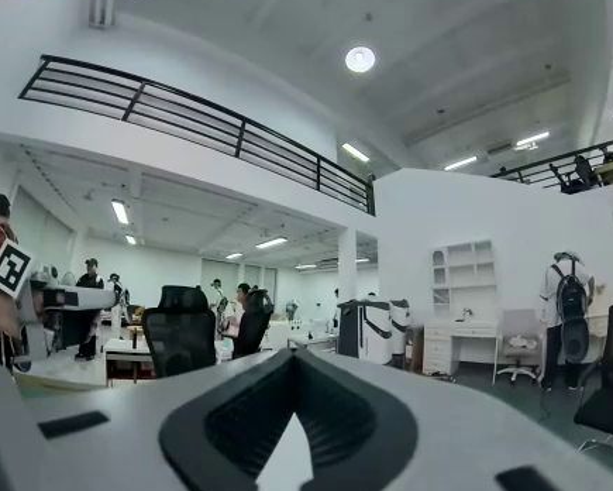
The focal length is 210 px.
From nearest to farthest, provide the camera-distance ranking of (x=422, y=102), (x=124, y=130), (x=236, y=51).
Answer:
1. (x=124, y=130)
2. (x=236, y=51)
3. (x=422, y=102)

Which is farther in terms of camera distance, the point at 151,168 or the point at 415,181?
the point at 415,181

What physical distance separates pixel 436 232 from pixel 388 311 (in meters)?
1.61

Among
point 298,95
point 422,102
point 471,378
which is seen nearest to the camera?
point 471,378

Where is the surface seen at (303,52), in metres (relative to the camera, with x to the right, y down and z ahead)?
(-0.007, -4.217, 3.703)

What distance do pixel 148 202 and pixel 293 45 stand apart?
14.287 ft

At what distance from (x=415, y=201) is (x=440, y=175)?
2.135ft

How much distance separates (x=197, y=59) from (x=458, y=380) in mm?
6190

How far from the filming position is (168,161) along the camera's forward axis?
2.02 metres

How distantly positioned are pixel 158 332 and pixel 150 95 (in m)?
2.91

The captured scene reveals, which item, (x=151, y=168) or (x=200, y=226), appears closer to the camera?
(x=151, y=168)

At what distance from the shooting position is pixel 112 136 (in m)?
1.62

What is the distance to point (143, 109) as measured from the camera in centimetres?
200.5

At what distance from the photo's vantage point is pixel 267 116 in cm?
337.5

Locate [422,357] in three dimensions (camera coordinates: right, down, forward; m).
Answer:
(1.706, 1.636, 2.720)

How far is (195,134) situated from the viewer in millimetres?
2470

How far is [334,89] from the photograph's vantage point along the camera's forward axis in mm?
4331

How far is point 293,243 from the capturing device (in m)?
5.40

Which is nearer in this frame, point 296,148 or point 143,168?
point 143,168

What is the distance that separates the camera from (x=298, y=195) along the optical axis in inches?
124.17

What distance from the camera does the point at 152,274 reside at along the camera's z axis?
18.445ft

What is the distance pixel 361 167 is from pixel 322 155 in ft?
11.77

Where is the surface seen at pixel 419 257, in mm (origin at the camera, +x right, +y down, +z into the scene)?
(1955, 209, 3467)
